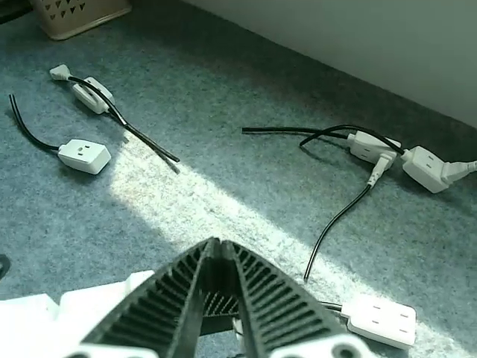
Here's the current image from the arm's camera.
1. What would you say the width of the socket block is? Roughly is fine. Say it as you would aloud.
three centimetres
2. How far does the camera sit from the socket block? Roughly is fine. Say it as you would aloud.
twenty-eight centimetres
